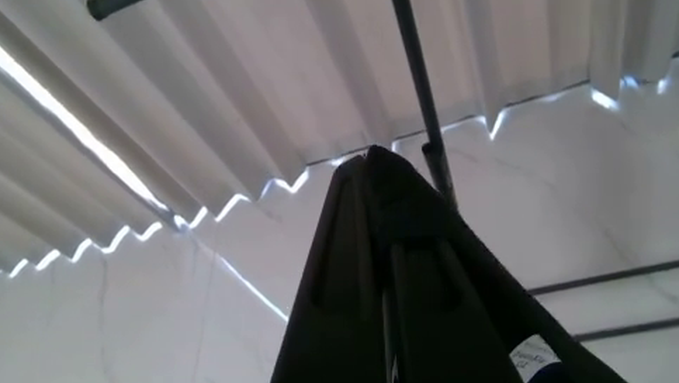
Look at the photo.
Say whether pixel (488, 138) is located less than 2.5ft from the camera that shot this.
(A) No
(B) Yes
A

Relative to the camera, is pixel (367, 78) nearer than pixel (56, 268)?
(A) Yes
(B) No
A

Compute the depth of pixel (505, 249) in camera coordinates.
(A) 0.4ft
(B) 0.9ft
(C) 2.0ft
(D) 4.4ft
D

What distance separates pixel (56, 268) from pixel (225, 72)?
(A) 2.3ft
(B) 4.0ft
B

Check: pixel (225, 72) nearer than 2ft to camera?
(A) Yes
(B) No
B

